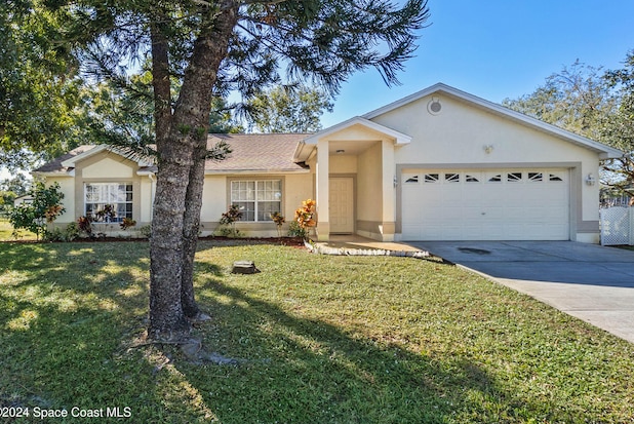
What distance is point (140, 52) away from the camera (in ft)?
14.1

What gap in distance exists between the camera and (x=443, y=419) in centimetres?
247

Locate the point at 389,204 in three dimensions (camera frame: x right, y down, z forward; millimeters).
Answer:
(2420, -233, 10915)

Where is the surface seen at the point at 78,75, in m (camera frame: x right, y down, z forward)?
(-2.88, -1.65, 4.00)

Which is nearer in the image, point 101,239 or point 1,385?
point 1,385

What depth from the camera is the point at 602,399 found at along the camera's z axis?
268 cm

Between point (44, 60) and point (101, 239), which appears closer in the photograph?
point (44, 60)

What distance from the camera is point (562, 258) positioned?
8.56m

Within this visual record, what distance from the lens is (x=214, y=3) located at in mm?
3278

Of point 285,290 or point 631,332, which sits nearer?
point 631,332

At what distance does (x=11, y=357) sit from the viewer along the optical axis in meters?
3.45

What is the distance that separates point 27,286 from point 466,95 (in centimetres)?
1290

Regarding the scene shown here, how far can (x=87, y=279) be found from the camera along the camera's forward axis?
644 centimetres

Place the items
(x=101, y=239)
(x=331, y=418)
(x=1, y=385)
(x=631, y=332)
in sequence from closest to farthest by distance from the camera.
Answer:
(x=331, y=418) < (x=1, y=385) < (x=631, y=332) < (x=101, y=239)

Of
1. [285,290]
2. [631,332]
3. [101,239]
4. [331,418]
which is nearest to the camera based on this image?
[331,418]

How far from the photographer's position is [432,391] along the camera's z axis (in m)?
2.82

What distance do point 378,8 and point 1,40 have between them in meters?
9.41

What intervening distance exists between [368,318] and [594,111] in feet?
73.6

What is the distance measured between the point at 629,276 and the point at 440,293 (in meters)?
4.44

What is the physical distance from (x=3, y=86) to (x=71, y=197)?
15.2 feet

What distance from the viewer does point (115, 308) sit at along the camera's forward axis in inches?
189

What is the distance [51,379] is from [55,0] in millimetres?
4228

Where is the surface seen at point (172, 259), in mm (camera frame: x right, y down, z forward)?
(-1521, 501, 3474)
